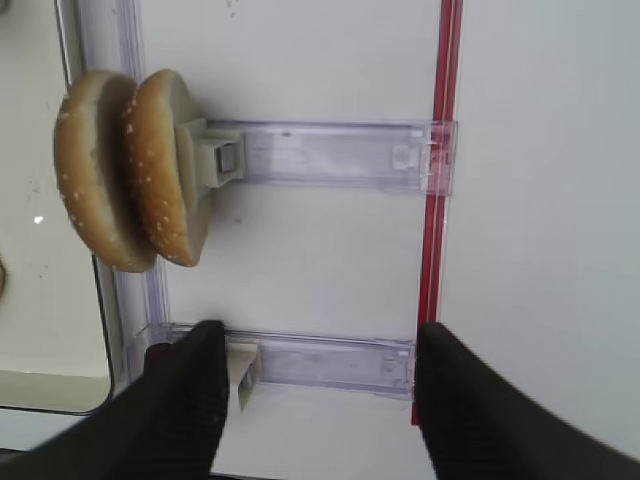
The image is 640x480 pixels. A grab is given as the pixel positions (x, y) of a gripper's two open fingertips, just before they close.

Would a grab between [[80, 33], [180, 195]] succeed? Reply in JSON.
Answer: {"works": false, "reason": "finger_hits_object"}

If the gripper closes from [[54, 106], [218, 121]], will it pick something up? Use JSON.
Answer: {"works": true}

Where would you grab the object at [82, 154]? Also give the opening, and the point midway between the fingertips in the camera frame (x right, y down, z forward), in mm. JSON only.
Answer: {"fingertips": [[52, 123], [232, 218]], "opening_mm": 84, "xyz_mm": [-76, -22, 207]}

